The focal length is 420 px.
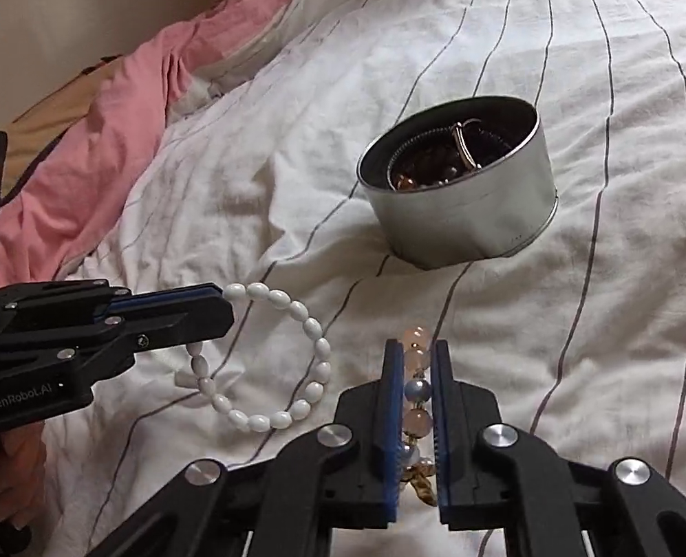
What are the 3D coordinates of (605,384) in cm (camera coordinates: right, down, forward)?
(9.3, 4.0, 12.8)

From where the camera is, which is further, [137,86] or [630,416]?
[137,86]

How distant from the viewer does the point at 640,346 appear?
0.127m

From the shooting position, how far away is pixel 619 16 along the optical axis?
11.99 inches

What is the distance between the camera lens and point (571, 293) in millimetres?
151

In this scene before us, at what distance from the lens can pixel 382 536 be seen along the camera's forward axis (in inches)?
5.03

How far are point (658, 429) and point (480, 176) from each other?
4.76 inches

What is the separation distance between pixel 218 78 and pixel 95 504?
598 millimetres

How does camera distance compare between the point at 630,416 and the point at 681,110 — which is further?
the point at 681,110

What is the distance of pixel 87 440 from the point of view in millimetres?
212

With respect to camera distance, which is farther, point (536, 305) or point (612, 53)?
point (612, 53)

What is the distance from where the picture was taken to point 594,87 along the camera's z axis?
0.228m

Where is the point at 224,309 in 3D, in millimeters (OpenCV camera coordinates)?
(-48, 13, 165)

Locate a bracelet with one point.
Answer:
(278, 362)

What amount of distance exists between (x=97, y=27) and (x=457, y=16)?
811 millimetres

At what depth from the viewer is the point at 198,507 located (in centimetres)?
6.3

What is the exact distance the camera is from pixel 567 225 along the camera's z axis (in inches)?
6.39

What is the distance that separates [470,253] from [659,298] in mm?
87
